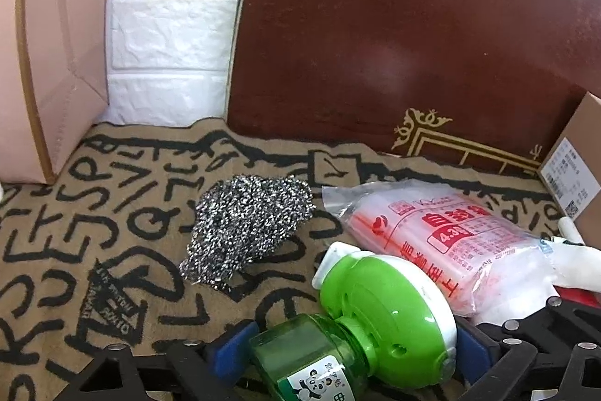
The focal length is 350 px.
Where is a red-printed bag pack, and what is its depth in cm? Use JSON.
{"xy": [448, 247], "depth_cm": 16.8}
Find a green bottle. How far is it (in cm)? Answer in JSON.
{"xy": [351, 326], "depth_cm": 12.9}
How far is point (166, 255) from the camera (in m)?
0.171
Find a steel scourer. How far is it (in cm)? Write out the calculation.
Pixel: (248, 224)
Edge pixels: (209, 188), (267, 256)
Size in pixels = √((267 − 209)² + (256 − 188)²) = 89 px
Physical size ≈ 4.3 cm
Depth = focal length × physical size ÷ size in pixels = 350 × 4.3 ÷ 89 = 16.9 cm
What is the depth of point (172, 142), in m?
0.242
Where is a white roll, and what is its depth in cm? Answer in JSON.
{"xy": [591, 270], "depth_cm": 16.8}
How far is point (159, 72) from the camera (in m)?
0.245
